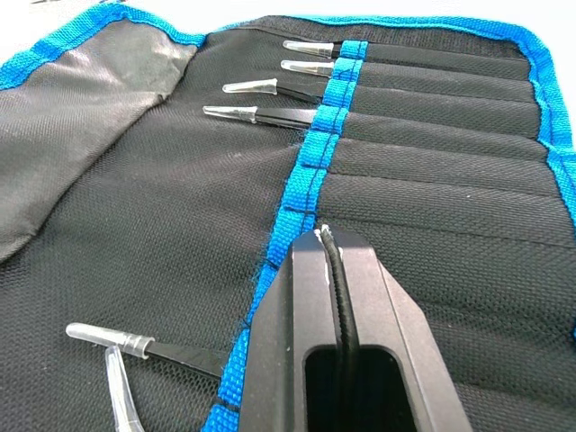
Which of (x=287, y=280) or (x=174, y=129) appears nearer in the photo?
(x=287, y=280)

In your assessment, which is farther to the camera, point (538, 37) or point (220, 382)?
point (538, 37)

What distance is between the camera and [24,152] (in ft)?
0.394

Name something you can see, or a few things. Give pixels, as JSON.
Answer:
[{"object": "blue stitched band", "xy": [306, 161]}]

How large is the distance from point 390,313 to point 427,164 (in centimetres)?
7.7

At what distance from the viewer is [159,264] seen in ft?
0.350

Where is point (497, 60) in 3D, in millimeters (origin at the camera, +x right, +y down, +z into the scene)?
(94, -70, 156)

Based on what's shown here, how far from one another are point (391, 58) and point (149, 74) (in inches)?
4.39

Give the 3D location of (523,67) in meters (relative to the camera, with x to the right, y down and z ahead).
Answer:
(0.104, -0.065, 0.153)

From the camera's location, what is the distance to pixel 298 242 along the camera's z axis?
81 mm

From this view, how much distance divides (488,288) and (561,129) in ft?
0.245

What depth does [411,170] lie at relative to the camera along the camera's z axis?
122 millimetres

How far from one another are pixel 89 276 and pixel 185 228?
0.106ft

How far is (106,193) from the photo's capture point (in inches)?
4.90

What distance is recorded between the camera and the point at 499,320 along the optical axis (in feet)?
0.289

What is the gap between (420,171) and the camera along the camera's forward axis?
4.77 inches

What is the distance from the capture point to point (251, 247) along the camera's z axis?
0.355ft
